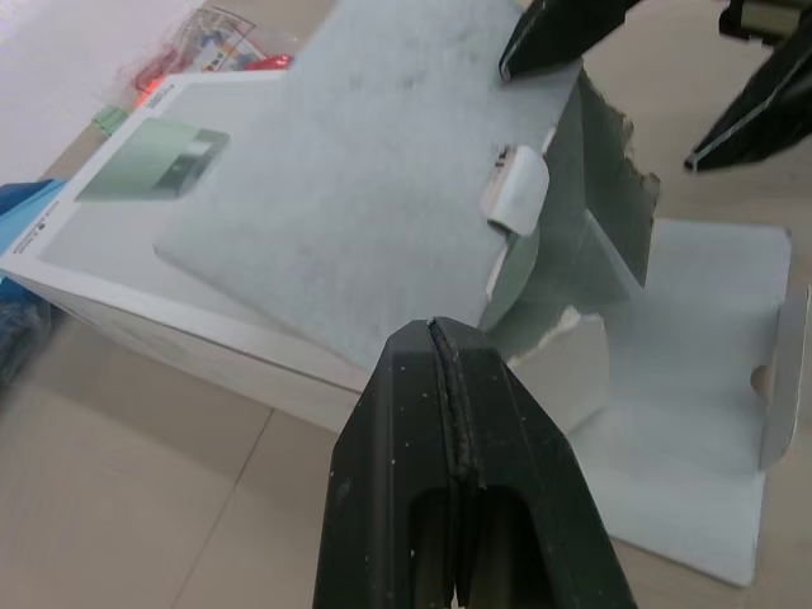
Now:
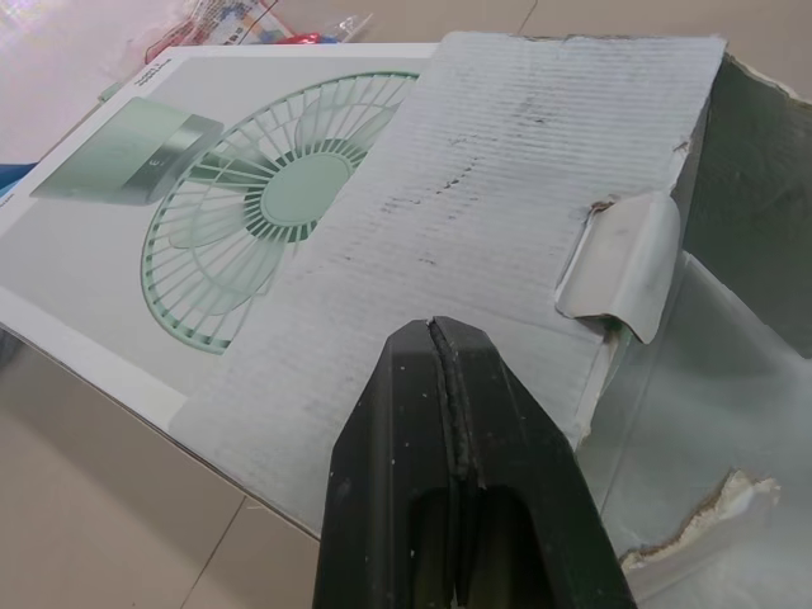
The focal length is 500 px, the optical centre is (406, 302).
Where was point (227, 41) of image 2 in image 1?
[210, 65]
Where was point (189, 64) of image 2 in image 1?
[190, 88]
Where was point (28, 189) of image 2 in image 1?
[71, 196]
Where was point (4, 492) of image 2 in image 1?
[60, 448]
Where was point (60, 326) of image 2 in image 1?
[122, 289]
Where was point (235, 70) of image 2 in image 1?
[231, 92]
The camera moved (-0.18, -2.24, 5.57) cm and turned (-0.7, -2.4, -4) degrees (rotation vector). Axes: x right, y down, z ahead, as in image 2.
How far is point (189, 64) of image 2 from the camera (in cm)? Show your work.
Match in image 1: (190, 88)
Lens distortion: small
Without the rotation = (190, 88) rotated by (0.7, 2.4, 4) degrees = (229, 71)
Parallax in x = 229 − 189 = 40 px
Pixels from centre = 229 − 406 = -177 px
Depth = (focal length × move right − pixels from centre × move ahead) / parallax = (500 × (-0.18) − (-177) × 5.57) / 40 = (-90 − (-985.89)) / 40 = 895.89 / 40 = 22.4 cm
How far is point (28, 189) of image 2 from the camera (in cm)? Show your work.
Match in image 1: (71, 196)
Lens distortion: small
Without the rotation = (71, 196) rotated by (0.7, 2.4, 4) degrees = (108, 171)
Parallax in x = 108 − 28 = 80 px
Pixels from centre = 108 − 406 = -298 px
Depth = (focal length × move right − pixels from centre × move ahead) / parallax = (500 × (-0.18) − (-298) × 5.57) / 80 = (-90 − (-1659.86)) / 80 = 1569.86 / 80 = 19.6 cm
